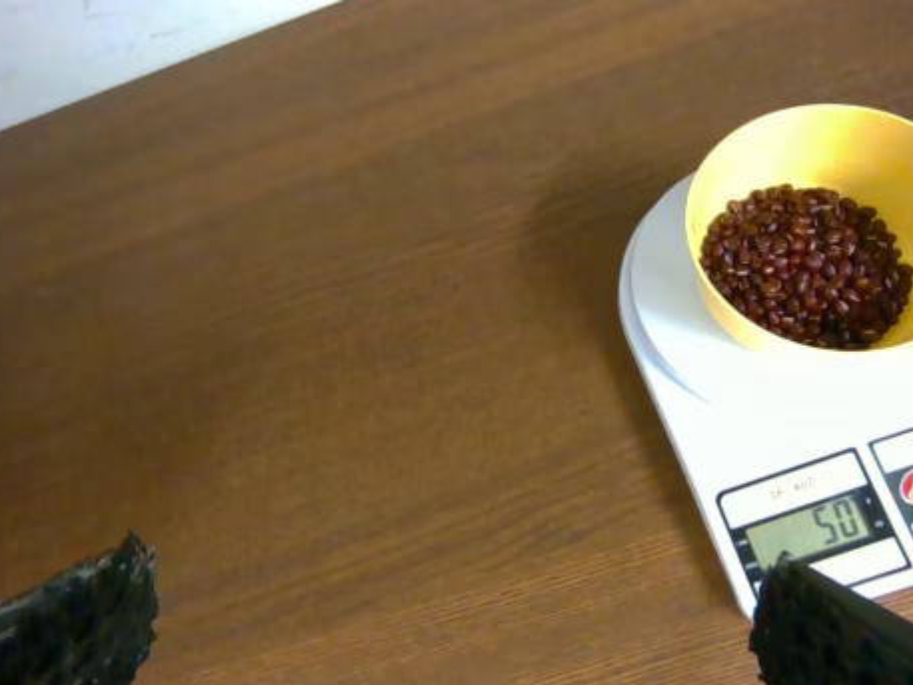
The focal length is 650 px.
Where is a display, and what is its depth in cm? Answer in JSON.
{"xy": [822, 528], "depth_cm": 29.0}
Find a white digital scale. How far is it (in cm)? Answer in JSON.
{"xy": [880, 468], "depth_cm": 29.2}
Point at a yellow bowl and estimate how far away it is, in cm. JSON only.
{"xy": [846, 148], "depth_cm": 29.6}
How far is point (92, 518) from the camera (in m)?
0.374
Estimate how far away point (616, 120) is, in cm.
40.8
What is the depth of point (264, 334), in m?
0.398
